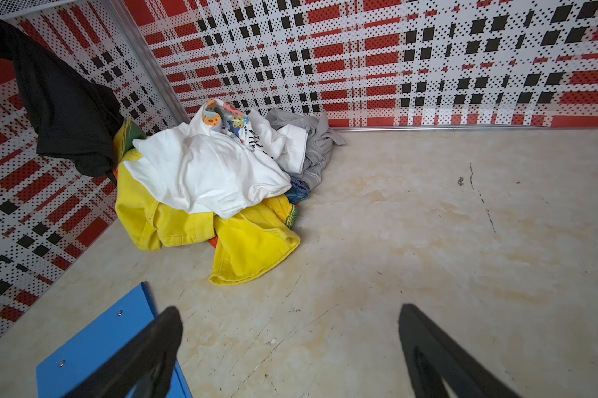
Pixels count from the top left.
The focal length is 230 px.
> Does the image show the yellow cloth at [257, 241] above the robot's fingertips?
yes
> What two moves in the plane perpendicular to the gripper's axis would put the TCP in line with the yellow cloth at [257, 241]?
left by 2.0 in; down by 6.1 in
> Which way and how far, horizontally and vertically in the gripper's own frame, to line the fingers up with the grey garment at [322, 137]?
right by 2.7 in; down by 1.8 in
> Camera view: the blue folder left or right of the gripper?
left
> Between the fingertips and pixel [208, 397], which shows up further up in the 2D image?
the fingertips
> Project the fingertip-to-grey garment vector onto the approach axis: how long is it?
16.8 in
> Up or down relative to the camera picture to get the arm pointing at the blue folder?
down
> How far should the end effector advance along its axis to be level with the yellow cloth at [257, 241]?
9.4 in
